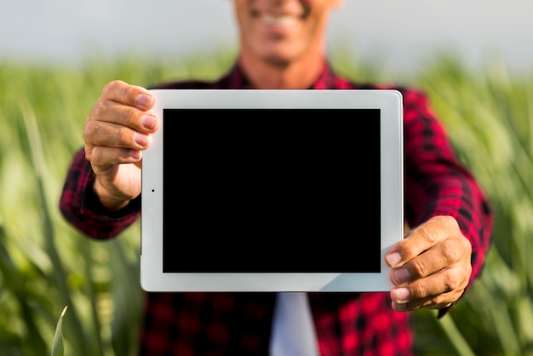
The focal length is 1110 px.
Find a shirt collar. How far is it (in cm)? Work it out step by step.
Pixel: (244, 83)
Edges: (219, 81), (339, 78)
Span in pixels = sqrt((339 - 219)**2 + (81 - 78)**2) = 120 px
True span ~ 15.4 cm
Distance from the camera = focal length * true span / span in pixels = 1110 * 15.4 / 120 = 142.4 cm
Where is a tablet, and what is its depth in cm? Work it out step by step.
Pixel: (271, 189)
Edges: (143, 204), (401, 176)
Span in pixels = sqrt((401 - 143)**2 + (204 - 176)**2) = 260 px
True span ~ 24.6 cm
Distance from the camera = focal length * true span / span in pixels = 1110 * 24.6 / 260 = 105.0 cm
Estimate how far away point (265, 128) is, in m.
1.055
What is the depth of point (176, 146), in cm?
105.1
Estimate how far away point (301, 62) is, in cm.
140.7
